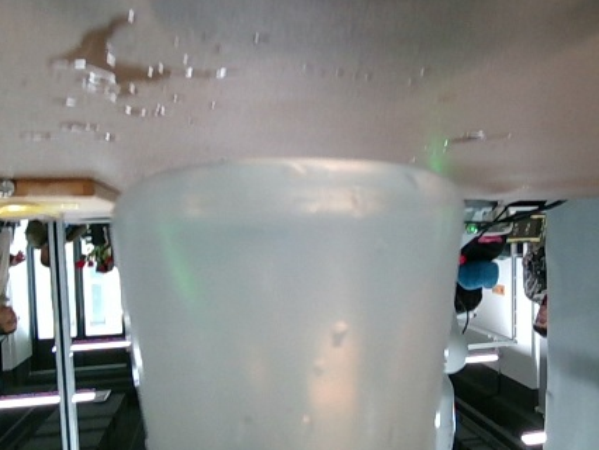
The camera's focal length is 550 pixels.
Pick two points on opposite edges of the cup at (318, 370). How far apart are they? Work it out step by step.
True size ~ 6.4 cm
Endpoints: (144, 370), (442, 370)
Size in the image = 442 - 144 = 298 px
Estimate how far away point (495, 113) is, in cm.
24.4
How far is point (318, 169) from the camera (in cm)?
10.5
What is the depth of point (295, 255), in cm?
10.3
